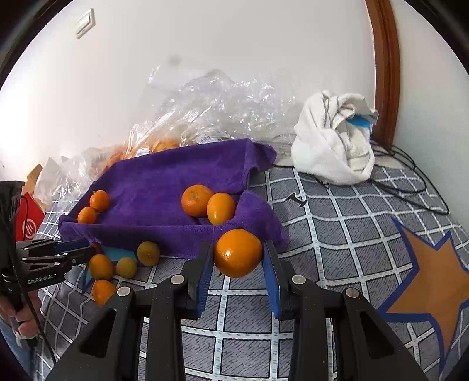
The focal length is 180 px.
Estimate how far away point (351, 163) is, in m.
0.209
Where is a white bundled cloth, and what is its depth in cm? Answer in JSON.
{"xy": [331, 148], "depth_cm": 20.1}
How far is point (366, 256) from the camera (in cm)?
13.6
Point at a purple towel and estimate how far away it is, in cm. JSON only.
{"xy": [145, 187], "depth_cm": 30.6}
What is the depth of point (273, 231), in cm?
16.9
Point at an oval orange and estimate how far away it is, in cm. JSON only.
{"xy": [238, 249], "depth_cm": 10.6}
